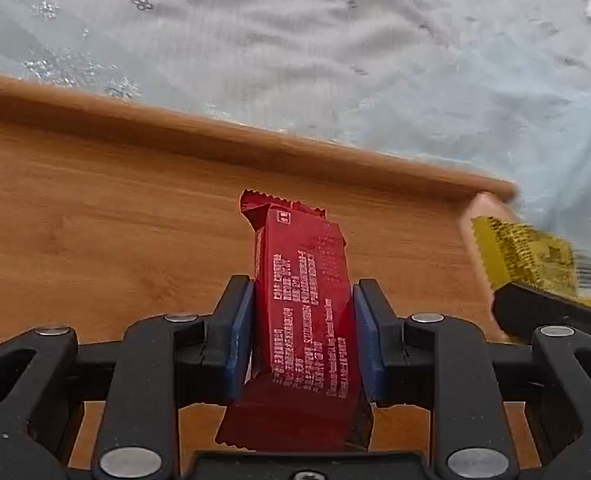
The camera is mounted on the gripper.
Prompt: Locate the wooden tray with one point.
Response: 10,156

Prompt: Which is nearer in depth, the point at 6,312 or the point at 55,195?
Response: The point at 6,312.

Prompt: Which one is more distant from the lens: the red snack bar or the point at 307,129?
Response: The point at 307,129.

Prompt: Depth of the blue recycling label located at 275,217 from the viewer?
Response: I'd need a view that shows the blue recycling label, and this one doesn't.

